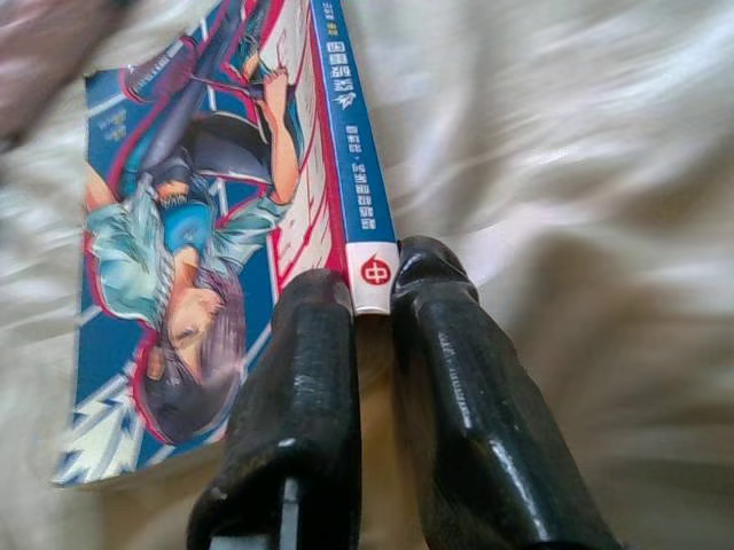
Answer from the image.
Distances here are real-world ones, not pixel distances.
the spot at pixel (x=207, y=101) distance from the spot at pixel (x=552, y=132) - 14.4 centimetres
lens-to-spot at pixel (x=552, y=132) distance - 12.1 centimetres
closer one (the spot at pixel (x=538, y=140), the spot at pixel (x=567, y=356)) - The spot at pixel (x=567, y=356)
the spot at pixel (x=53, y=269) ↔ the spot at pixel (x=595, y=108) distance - 23.7 centimetres
